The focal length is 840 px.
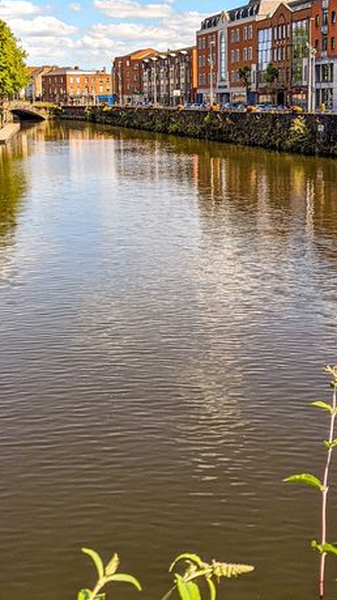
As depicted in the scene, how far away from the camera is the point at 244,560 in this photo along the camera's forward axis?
980cm

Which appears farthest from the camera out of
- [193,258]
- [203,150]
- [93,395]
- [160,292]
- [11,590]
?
[203,150]

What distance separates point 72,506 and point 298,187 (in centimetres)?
3663

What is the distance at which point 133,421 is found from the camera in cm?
1375

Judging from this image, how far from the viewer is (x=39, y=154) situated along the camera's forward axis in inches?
2967

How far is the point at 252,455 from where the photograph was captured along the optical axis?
1257 cm

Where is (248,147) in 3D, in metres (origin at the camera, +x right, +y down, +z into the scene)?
(7.57, -14.39, 78.54)

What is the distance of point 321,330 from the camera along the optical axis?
18.7 m

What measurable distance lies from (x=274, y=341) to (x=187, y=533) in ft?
25.9

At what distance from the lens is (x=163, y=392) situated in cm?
1495

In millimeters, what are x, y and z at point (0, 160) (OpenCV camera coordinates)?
(-13626, -11335, 67247)

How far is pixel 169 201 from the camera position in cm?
4055

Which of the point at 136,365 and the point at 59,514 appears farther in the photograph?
the point at 136,365

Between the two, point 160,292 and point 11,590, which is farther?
point 160,292

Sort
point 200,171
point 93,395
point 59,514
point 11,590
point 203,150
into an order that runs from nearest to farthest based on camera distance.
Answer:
point 11,590
point 59,514
point 93,395
point 200,171
point 203,150

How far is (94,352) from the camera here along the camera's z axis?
55.9ft

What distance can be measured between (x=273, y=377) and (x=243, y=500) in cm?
466

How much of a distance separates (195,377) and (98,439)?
124 inches

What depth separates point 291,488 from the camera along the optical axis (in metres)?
11.6

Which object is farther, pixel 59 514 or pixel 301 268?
pixel 301 268

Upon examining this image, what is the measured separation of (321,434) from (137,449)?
289cm

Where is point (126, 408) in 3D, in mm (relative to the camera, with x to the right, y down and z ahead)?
(-715, 1805, 14270)

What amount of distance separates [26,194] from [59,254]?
17.9 m
